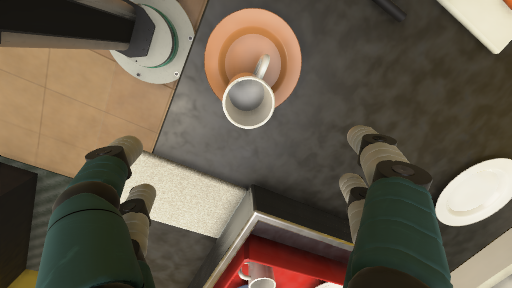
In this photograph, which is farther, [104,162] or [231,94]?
[231,94]

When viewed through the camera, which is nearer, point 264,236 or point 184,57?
point 264,236

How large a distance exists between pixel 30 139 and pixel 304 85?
182.1 cm

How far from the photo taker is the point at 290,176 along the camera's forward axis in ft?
1.618

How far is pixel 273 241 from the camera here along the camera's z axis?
553 millimetres

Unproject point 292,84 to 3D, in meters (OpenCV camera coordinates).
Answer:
(0.071, -0.116, 0.381)

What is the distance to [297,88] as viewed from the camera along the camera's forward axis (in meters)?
0.402

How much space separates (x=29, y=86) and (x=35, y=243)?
54.05 inches

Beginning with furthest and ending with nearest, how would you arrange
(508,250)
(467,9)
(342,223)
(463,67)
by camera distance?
(508,250) → (342,223) → (463,67) → (467,9)

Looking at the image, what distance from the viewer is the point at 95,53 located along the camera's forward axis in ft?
3.659

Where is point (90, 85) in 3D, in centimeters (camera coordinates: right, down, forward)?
(-100.3, -35.5, 118.2)

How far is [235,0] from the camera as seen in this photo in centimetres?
33.1

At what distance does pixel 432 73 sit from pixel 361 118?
16.5 centimetres

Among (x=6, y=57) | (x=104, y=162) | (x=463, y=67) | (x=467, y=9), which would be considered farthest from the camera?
(x=6, y=57)

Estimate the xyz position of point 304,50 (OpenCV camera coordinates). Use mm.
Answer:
(93, -179, 373)

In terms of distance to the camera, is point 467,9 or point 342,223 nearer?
point 467,9

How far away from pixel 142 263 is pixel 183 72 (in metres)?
0.353

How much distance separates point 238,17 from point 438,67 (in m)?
0.423

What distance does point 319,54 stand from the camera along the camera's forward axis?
37.8cm

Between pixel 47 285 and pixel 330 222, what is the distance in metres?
0.557

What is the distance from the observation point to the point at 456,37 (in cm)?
38.7

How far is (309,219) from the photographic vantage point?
18.66 inches

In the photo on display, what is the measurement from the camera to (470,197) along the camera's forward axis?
1.885 ft
